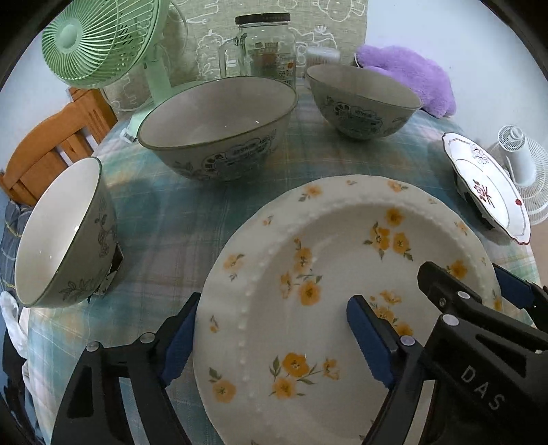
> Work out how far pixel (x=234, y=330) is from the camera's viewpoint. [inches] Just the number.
4
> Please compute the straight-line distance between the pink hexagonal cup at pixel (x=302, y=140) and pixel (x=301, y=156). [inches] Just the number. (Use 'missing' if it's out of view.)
missing
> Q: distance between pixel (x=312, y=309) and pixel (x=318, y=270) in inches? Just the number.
1
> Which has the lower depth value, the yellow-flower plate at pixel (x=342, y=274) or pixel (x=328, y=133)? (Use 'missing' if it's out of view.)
yellow-flower plate at pixel (x=342, y=274)
